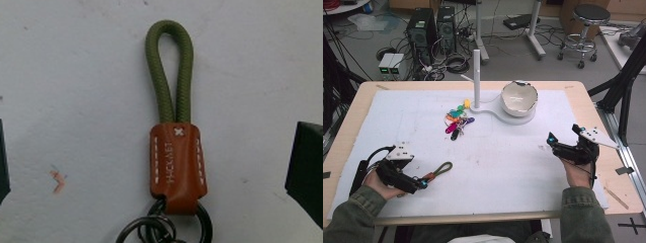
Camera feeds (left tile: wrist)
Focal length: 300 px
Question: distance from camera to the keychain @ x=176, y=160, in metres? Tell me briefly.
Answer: From where the picture was taken, the keychain @ x=176, y=160 is about 0.129 m away.

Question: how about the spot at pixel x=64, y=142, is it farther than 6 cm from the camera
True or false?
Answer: True.

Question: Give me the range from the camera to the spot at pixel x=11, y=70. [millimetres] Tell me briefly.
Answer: The spot at pixel x=11, y=70 is at a depth of 148 mm.

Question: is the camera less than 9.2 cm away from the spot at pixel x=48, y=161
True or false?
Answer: False.

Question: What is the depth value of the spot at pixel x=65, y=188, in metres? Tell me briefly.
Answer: Seen from the camera, the spot at pixel x=65, y=188 lies at a depth of 0.129 m.

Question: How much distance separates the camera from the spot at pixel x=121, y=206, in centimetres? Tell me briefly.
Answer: From the lens, the spot at pixel x=121, y=206 is about 13.0 cm away.

